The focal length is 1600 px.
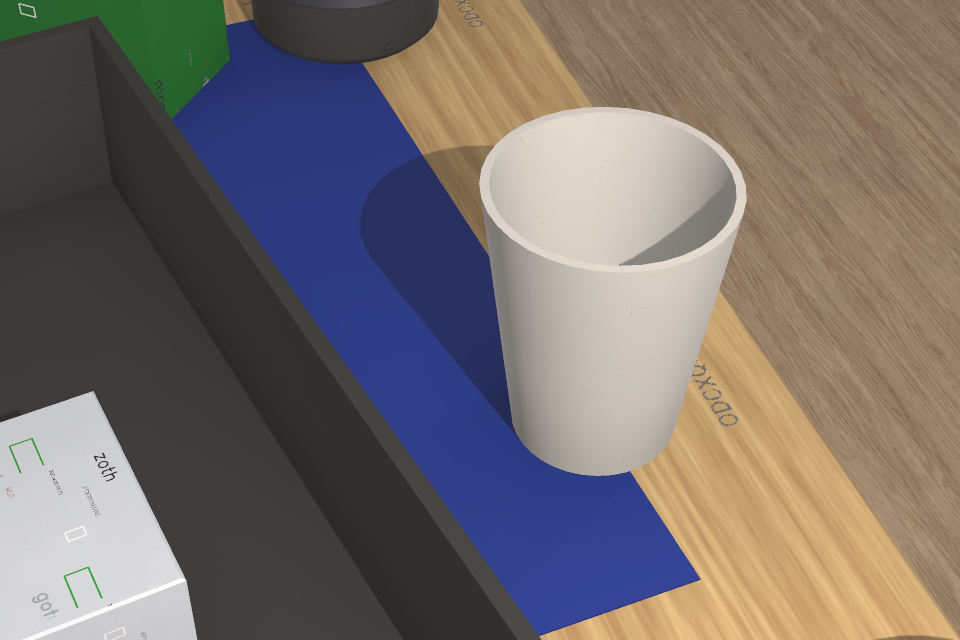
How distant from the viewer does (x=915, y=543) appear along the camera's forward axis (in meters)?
1.454

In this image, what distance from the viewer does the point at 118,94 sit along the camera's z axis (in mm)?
587

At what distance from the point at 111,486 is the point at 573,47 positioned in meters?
1.673

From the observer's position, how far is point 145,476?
20.74 inches

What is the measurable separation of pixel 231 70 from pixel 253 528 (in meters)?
0.264

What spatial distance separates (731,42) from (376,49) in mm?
1420

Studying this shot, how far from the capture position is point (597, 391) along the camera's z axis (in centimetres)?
49.8

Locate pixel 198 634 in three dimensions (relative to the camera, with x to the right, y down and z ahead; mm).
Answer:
(-85, 95, 481)

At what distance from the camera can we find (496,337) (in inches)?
22.90

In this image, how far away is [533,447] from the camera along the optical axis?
53.7 centimetres

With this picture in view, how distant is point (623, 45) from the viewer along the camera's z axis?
2045 mm

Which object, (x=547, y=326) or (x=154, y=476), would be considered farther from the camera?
(x=154, y=476)

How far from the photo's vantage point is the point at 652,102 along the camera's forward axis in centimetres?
195.4

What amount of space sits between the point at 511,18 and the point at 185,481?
308 mm

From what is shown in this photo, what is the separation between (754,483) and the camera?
0.532 m

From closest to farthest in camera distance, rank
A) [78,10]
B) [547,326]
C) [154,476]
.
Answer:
[547,326], [154,476], [78,10]

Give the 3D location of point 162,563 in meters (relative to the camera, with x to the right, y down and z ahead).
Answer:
(-0.081, 0.062, 0.410)

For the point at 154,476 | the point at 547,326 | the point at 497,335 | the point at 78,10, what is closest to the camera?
the point at 547,326

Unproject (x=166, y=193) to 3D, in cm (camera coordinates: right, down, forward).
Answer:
(-11.2, -4.5, 57.2)

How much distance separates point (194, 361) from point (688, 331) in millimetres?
182

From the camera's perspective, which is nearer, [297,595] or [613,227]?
[297,595]

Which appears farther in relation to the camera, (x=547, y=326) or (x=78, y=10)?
(x=78, y=10)

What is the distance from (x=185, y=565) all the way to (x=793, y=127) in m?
1.526
